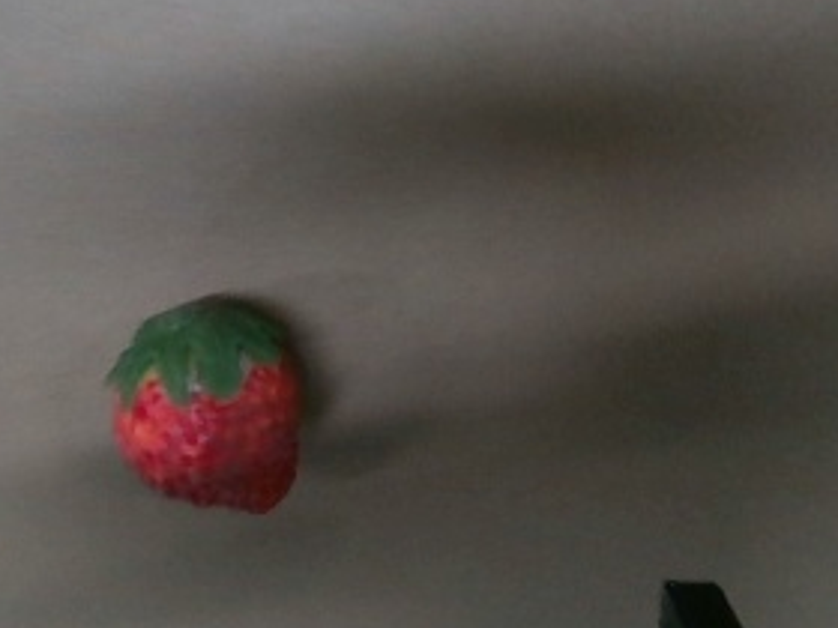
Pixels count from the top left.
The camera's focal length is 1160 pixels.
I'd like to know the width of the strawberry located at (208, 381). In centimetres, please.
About 3.1 centimetres across.
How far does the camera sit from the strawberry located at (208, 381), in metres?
About 0.192 metres from the camera.
